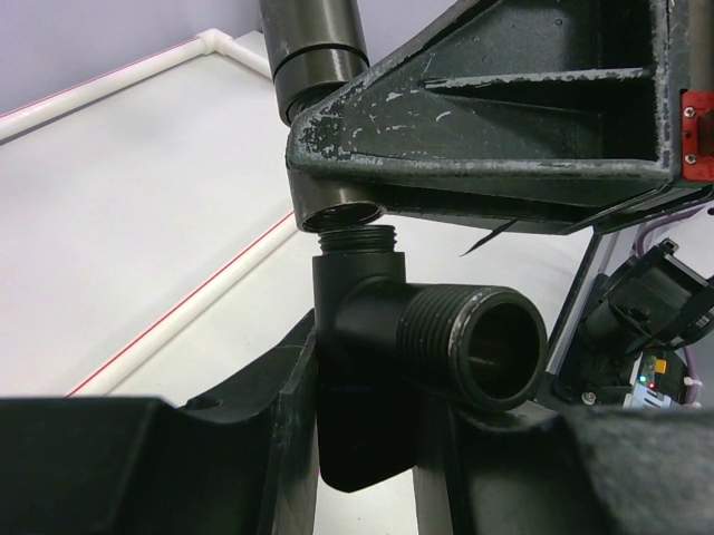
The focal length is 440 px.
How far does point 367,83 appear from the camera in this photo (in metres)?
0.101

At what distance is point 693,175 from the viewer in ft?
0.290

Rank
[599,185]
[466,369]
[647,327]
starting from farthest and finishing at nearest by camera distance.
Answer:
[647,327] > [599,185] > [466,369]

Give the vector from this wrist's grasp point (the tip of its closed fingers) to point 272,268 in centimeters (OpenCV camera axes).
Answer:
(-10.4, -1.9, 35.2)

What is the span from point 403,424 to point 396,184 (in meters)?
0.056

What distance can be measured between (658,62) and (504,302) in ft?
0.215

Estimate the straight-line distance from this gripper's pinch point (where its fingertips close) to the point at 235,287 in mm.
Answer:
357

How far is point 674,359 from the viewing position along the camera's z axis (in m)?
0.499

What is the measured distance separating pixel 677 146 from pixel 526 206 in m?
0.034

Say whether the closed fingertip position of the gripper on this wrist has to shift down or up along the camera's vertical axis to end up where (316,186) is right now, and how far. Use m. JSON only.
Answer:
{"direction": "up", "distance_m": 0.038}

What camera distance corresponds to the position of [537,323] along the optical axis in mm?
70

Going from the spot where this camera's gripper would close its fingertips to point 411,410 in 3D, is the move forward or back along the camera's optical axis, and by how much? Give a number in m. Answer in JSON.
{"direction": "back", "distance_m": 0.047}

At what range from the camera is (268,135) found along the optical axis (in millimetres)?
649

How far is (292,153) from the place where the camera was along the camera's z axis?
9.8cm

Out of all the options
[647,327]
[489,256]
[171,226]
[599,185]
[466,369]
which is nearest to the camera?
[466,369]

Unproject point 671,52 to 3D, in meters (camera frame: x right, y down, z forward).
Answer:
(0.064, -0.045, 0.090)

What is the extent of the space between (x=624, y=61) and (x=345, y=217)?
0.241ft

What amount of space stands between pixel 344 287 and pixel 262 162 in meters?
0.551

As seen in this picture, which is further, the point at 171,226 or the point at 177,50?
the point at 177,50

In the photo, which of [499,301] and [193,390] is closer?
[499,301]

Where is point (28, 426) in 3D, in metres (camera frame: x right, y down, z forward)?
(-0.026, 0.012, 0.033)

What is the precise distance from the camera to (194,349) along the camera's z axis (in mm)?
428

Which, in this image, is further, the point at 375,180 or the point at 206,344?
the point at 206,344

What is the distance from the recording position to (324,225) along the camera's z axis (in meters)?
0.112

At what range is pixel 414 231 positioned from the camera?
22.44 inches

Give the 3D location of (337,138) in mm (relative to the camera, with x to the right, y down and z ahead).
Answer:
(-6, -29, 99)

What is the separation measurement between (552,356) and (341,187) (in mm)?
451
